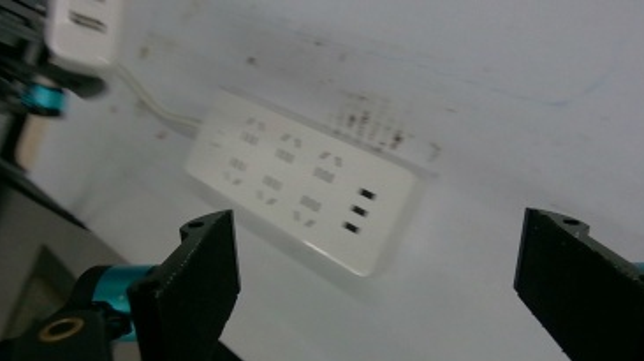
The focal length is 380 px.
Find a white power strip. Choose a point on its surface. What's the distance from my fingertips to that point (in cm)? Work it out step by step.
Where the fingertips would meet: pixel (367, 233), depth: about 11.2 cm
White power strip: pixel (333, 194), depth: about 29.9 cm
Ahead = object depth - fingertip depth = 29.9 - 11.2 = 18.7 cm
Right of the fingertips: about -1.2 cm
Down from the fingertips: about -1.9 cm
Total distance = sqrt(ahead^2 + right^2 + down^2) = sqrt(18.7^2 + (-1.2)^2 + (-1.9)^2) = 18.8 cm
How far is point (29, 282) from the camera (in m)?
1.706
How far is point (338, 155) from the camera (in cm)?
30.0
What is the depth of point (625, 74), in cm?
25.0
